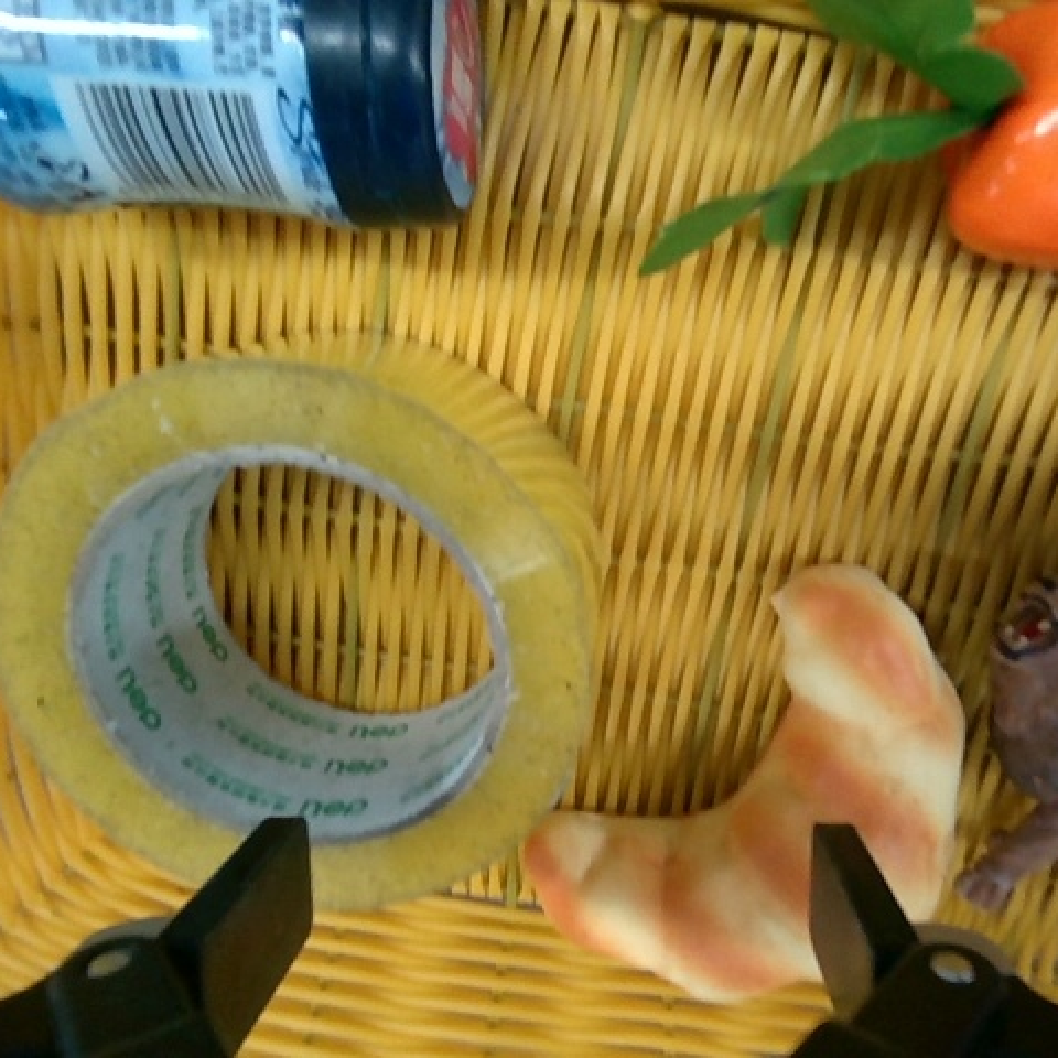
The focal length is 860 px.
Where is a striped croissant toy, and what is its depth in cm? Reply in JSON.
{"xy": [699, 898], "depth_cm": 19.5}
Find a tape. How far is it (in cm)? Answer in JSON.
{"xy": [142, 706], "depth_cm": 17.1}
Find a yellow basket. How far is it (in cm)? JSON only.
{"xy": [924, 413], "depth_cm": 18.5}
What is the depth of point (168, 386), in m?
0.140
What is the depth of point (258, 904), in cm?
12.9
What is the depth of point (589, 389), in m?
0.186
